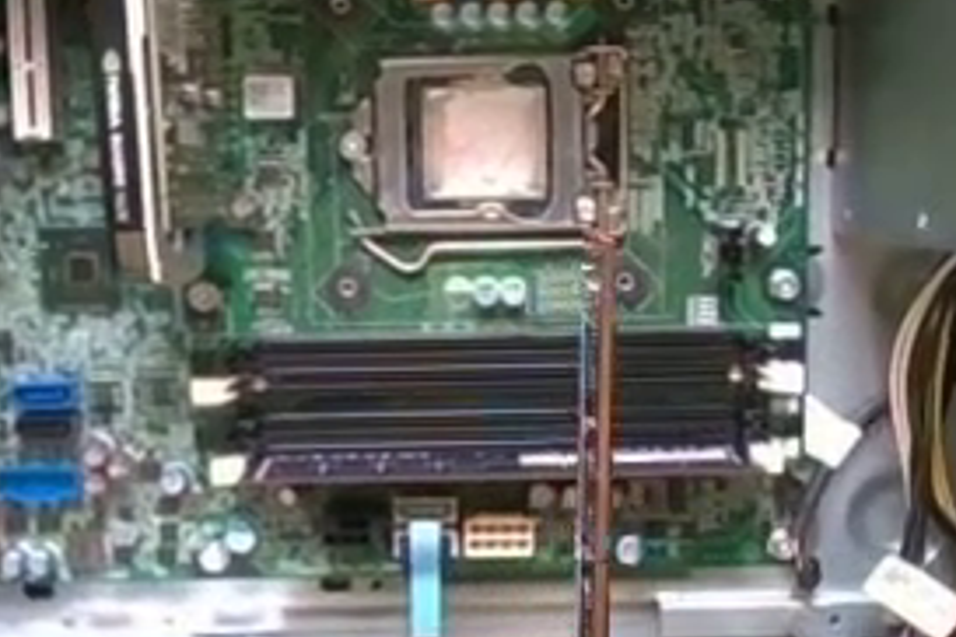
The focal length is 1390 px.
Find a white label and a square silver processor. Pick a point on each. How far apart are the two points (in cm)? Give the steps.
White label: pixel (898, 586), depth ≈ 36.4 cm
Square silver processor: pixel (478, 131), depth ≈ 36.6 cm
Offset across the image ≈ 16.3 cm
Depth offset = 36.6 - 36.4 = 0.2 cm
Straight-line distance = √(offset across the image² + depth offset²) = √(16.3² + 0.2²) = 16.3 cm
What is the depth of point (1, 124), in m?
0.358
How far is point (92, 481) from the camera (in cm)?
37.3
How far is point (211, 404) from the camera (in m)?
0.365
